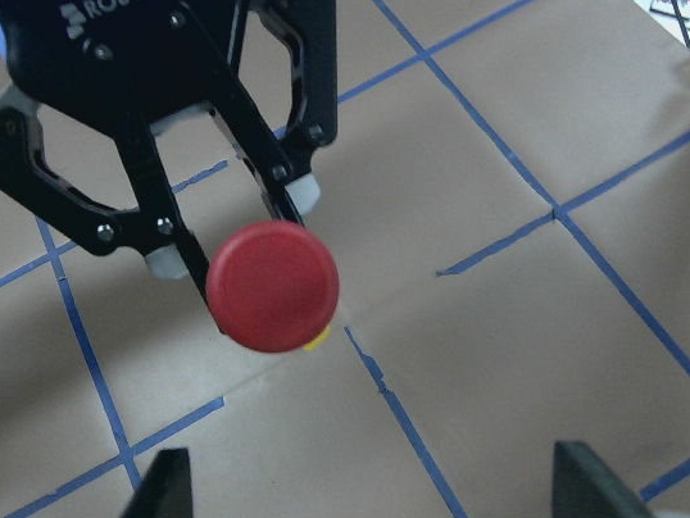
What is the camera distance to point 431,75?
0.686 metres

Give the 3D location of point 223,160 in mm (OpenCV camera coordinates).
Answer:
(-138, -112, 671)

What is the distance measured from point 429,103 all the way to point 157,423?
44.2 centimetres

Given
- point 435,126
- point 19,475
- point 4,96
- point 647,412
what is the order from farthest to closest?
point 435,126
point 19,475
point 647,412
point 4,96

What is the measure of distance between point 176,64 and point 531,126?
51.6 cm

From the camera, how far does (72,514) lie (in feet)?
1.767

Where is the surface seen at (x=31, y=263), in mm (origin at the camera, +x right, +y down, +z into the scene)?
(-346, 5, 646)

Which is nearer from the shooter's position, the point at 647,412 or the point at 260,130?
the point at 260,130

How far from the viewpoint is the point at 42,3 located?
18.8cm

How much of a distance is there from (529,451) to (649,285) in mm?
194

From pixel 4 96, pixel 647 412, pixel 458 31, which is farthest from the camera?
pixel 458 31

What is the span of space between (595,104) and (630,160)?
0.076m

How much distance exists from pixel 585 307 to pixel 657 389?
3.55 inches

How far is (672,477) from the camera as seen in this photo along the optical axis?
1.644ft

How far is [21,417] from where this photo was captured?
0.579m

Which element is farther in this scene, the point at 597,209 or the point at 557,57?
the point at 557,57

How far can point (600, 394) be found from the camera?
53.2cm

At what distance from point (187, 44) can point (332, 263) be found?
0.097 meters

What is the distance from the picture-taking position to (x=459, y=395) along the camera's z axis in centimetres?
54.4

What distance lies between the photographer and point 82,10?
0.630 ft

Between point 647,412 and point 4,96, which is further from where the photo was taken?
point 647,412

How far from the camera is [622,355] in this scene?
0.543 m

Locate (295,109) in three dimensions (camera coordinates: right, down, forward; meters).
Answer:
(-0.019, -0.058, 0.230)
